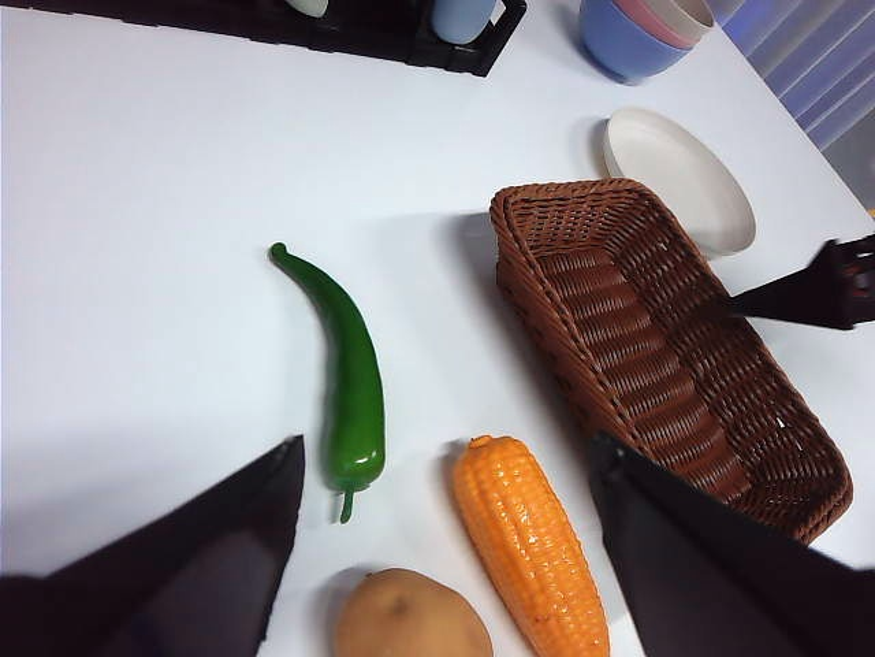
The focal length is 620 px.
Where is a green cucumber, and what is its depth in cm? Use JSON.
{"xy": [357, 385], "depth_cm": 34.9}
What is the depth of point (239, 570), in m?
0.10
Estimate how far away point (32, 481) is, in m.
0.28
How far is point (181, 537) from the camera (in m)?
0.09
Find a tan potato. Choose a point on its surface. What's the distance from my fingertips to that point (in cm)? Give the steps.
Where the fingertips would meet: at (447, 455), depth ~ 13.3 cm
Tan potato: at (412, 617), depth ~ 26.3 cm
Forward = object depth - fingertip depth = 26.3 - 13.3 = 13.0 cm
Right of the fingertips ~ -1.5 cm
Down from the fingertips ~ 9.5 cm
Total distance = sqrt(forward**2 + right**2 + down**2) = sqrt(13.0**2 + (-1.5)**2 + 9.5**2) = 16.2 cm
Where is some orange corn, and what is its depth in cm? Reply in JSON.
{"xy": [532, 549], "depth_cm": 31.9}
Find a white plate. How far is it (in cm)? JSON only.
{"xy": [680, 179], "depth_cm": 71.9}
